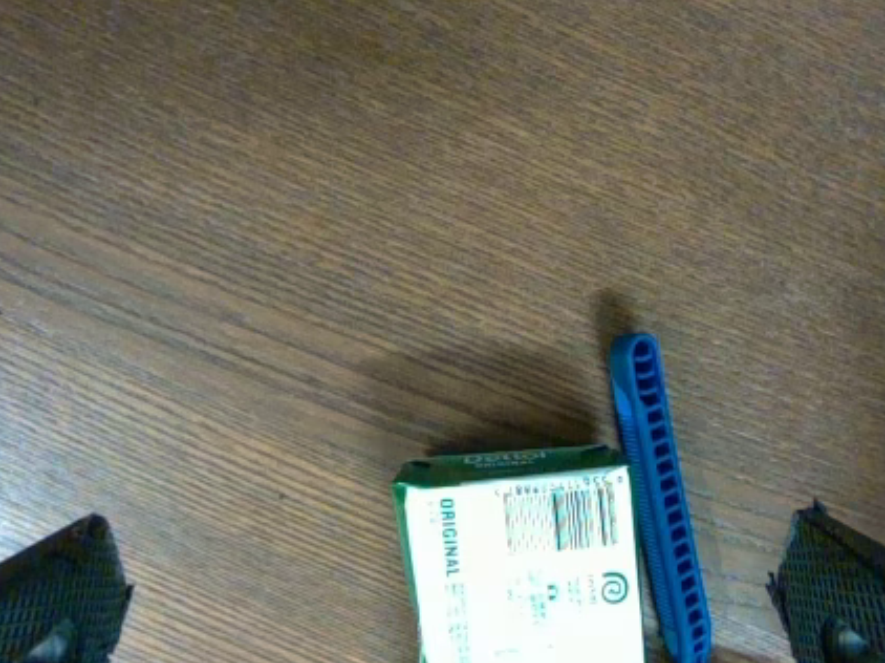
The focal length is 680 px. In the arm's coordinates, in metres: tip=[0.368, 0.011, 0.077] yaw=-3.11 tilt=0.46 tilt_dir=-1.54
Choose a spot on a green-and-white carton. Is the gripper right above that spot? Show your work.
Green-and-white carton: at (519, 542)
Going straight down, the gripper lands at: (453, 442)
Offset right in the picture ≈ 0.014 m
Offset up in the picture ≈ -0.019 m
Picture right, in the arm's axes = (cos(yaw), sin(yaw)) = (cos(-3.11), sin(-3.11)) = (-1.000, -0.032)
Picture up, in the arm's axes = (-sin(yaw), cos(yaw)) = (0.032, -1.000)
Move = offset right * picture right + offset up * picture up = 0.014 * (-1.000, -0.032) + (-0.019) * (0.032, -1.000) = (-0.015, 0.019) m
New position = tip + move = (0.368, 0.011) + (-0.015, 0.019) = (0.353, 0.030) m
Distance to move = sqrt((-0.015)^2 + 0.019^2) = 0.024 m
Lined up (within 0.02 m)? 0.024 >= 0.02, so no
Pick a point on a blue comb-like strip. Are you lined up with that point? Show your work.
Blue comb-like strip: at (634, 353)
Going straight down, the gripper lands at: (453, 442)
Offset right in the picture ≈ 0.046 m
Offset up in the picture ≈ 0.023 m
Picture right, in the arm's axes = (cos(yaw), sin(yaw)) = (cos(-3.11), sin(-3.11)) = (-1.000, -0.032)
Picture up, in the arm's axes = (-sin(yaw), cos(yaw)) = (0.032, -1.000)
Move = offset right * picture right + offset up * picture up = 0.046 * (-1.000, -0.032) + 0.023 * (0.032, -1.000) = (-0.045, -0.024) m
New position = tip + move = (0.368, 0.011) + (-0.045, -0.024) = (0.323, -0.013) m
Distance to move = sqrt((-0.045)^2 + (-0.024)^2) = 0.051 m
Lined up (within 0.02 m)? 0.051 >= 0.02, so no
